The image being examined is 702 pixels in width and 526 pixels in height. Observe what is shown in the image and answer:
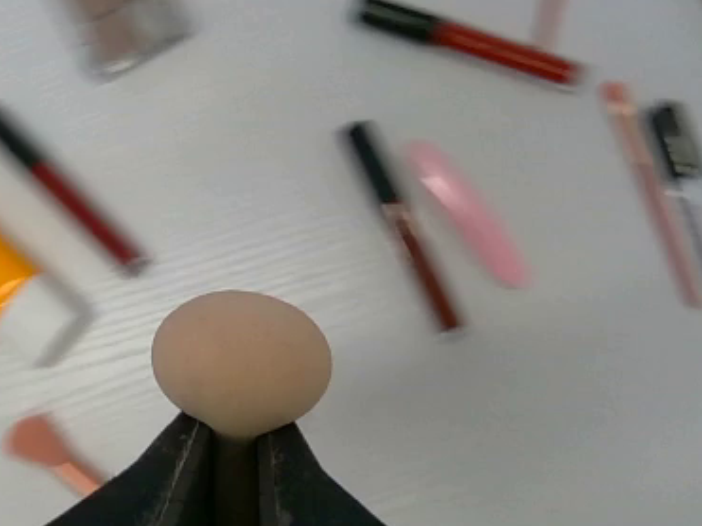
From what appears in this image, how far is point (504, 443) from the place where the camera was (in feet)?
1.07

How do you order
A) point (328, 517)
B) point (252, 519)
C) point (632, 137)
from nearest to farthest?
point (328, 517) < point (252, 519) < point (632, 137)

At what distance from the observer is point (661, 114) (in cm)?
34.0

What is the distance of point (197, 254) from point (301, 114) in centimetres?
7.8

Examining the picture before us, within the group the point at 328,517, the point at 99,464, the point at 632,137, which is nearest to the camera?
the point at 328,517

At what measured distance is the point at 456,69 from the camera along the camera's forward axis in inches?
13.52

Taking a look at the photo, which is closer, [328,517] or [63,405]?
[328,517]

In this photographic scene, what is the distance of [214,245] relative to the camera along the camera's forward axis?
0.33 m

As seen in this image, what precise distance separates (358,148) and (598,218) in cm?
10.9

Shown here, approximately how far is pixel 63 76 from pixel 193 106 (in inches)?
2.46

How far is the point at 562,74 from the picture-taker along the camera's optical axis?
13.29 inches

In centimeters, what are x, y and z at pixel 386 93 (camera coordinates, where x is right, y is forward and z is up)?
(1.5, 34.1, 7.4)

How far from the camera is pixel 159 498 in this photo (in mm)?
91

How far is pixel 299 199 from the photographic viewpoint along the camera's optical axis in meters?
0.33

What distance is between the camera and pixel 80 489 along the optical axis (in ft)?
1.02

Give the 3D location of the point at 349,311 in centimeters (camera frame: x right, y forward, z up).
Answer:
(-0.1, 33.0, -2.2)

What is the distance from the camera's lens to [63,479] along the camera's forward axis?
1.033ft

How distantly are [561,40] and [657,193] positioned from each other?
0.260 ft

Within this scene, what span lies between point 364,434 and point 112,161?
16.7cm

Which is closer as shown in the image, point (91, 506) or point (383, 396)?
point (91, 506)

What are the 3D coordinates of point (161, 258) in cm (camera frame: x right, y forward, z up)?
(-8.6, 32.9, 0.2)

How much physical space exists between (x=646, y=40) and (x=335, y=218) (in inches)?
6.13
